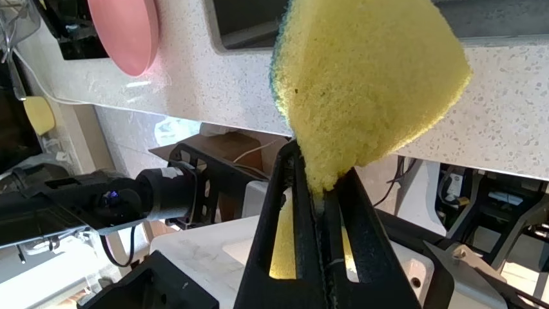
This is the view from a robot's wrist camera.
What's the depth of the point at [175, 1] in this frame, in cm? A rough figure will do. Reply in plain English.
The point at [175, 1] lies at roughly 58 cm from the camera.
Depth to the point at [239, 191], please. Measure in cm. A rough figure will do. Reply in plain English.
In this image, the depth of the point at [239, 191] is roughly 65 cm.
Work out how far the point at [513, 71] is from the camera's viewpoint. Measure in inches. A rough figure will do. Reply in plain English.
In this image, the depth of the point at [513, 71] is roughly 12 in.
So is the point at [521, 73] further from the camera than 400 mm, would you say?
Nope.
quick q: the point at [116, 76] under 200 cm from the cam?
Yep.
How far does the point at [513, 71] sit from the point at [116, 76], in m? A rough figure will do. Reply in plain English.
A straight line from the point at [116, 76] to the point at [513, 71] would be 0.70 m long.
